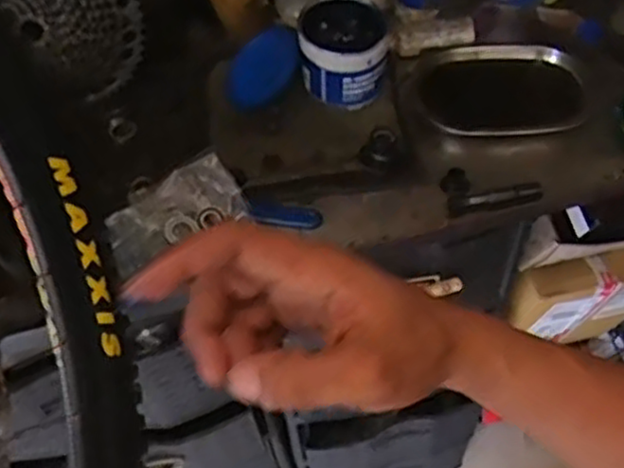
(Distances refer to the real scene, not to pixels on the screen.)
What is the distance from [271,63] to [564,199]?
38.2 centimetres

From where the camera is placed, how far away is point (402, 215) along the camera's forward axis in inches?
29.54

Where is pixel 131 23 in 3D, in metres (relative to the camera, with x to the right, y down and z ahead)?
(-0.194, -0.230, 0.833)

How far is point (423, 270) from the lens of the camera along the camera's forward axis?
0.824 m

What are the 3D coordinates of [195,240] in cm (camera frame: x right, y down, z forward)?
(-4.7, 0.3, 30.6)

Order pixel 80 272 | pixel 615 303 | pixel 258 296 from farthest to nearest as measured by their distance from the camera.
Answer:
pixel 615 303 > pixel 80 272 > pixel 258 296

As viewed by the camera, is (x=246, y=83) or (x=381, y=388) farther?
(x=246, y=83)

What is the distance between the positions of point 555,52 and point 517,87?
0.226ft

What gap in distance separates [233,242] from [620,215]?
0.819 m

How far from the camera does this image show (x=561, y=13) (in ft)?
3.038

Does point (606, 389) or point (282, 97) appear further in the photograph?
point (282, 97)

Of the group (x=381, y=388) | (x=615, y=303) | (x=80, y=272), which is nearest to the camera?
(x=381, y=388)

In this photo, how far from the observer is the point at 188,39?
903 mm

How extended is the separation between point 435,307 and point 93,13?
61.4 cm

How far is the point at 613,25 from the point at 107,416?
0.717m

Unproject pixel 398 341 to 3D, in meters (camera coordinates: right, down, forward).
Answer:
(0.039, 0.048, 0.316)

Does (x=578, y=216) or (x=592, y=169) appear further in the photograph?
(x=578, y=216)

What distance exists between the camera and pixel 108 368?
0.639 metres

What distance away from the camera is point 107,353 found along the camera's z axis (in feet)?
2.105

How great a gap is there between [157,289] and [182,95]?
641mm

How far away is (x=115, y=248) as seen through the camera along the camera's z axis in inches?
28.12

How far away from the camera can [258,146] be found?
32.11 inches

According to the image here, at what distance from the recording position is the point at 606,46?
863 mm
